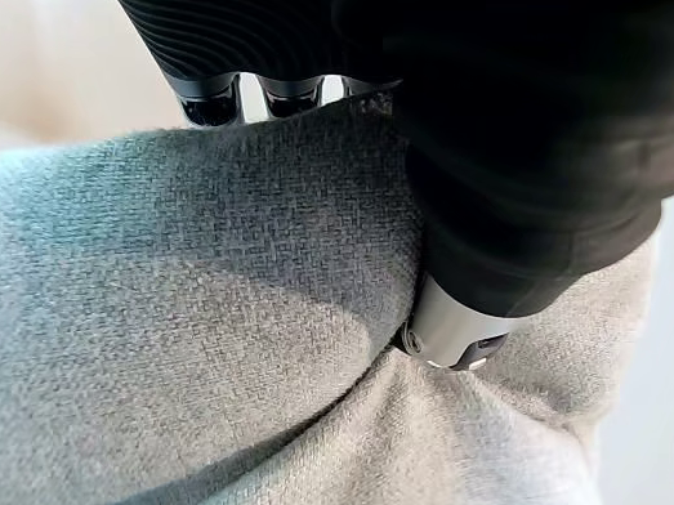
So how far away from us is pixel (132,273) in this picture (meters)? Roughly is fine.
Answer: 0.07
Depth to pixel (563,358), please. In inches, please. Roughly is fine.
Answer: 4
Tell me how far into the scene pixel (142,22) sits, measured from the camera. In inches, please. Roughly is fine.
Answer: 3
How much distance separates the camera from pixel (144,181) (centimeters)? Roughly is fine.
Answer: 7
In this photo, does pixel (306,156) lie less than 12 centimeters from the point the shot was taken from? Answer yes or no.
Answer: Yes
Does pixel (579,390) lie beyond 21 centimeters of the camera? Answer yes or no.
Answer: No
